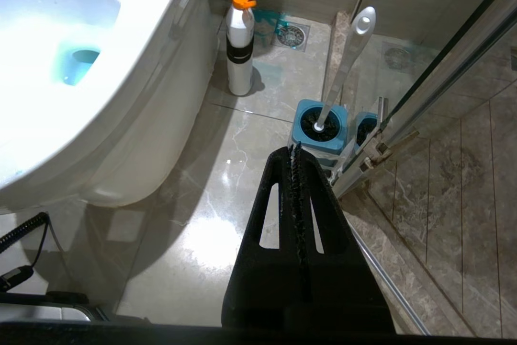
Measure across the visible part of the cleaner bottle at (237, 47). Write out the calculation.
True span ~ 5.7 cm
Endpoints: (226, 47), (253, 48)
Span in the image = sqrt((253 - 226)**2 + (48 - 47)**2) = 27 px
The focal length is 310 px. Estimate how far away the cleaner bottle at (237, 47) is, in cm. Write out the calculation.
Depth = focal length * true span / span in the image = 310 * 5.7 / 27 = 65.4 cm
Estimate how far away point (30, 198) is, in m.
0.338
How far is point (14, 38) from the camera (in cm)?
49.8
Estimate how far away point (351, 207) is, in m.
0.669
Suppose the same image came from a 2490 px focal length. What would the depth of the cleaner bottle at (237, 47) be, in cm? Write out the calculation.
Depth = focal length * true span / span in the image = 2490 * 5.7 / 27 = 525.7 cm
